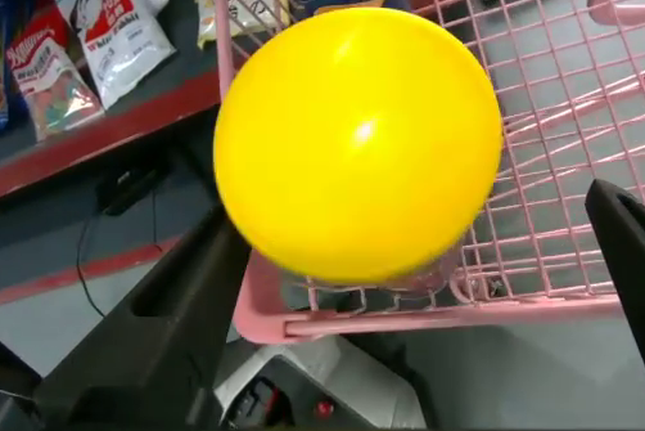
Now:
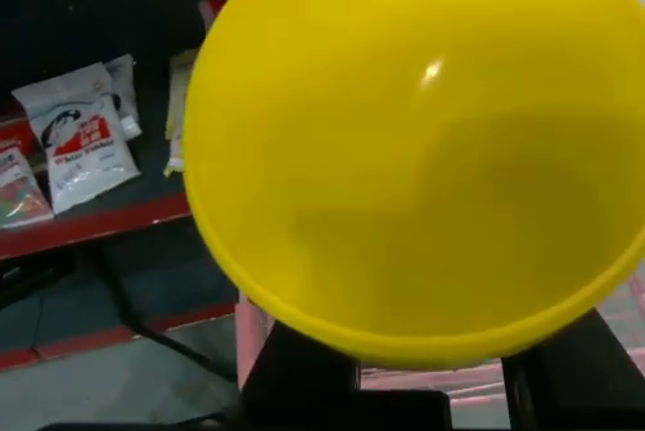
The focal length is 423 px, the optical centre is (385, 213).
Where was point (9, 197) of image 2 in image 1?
[61, 96]
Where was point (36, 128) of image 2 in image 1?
[64, 11]
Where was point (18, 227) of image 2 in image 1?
[78, 126]
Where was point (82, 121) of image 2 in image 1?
out of view
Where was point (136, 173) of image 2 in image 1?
[171, 50]
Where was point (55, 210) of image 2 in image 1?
[105, 104]
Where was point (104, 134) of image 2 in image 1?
[127, 7]
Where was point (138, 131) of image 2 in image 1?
[164, 0]
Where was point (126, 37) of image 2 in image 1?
out of view
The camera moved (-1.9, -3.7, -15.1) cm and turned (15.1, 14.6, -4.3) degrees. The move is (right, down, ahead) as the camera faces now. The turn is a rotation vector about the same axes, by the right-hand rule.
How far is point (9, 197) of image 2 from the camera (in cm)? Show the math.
Same point in image 1: (61, 96)
Lens distortion: small
Without the rotation = (61, 96) rotated by (-15.1, -14.6, 4.3) degrees = (-121, 162)
Shift in x = -121 - 9 = -130 px
Pixels from centre = -121 - 385 = -506 px
Depth = (focal length · move right - pixels from centre · move ahead) / shift = (423 · (-1.9) - (-506) · (-15.1)) / (-130) = (-803.7 - 7640.6) / (-130) = -8444.3 / (-130) = 65.0 cm
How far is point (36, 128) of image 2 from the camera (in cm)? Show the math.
Same point in image 1: (64, 11)
Lens distortion: small
Without the rotation = (64, 11) rotated by (-15.1, -14.6, 4.3) degrees = (-82, 72)
Shift in x = -82 - 36 = -118 px
Pixels from centre = -82 - 385 = -467 px
Depth = (focal length · move right - pixels from centre · move ahead) / shift = (423 · (-1.9) - (-467) · (-15.1)) / (-118) = (-803.7 - 7051.7) / (-118) = -7855.4 / (-118) = 66.6 cm
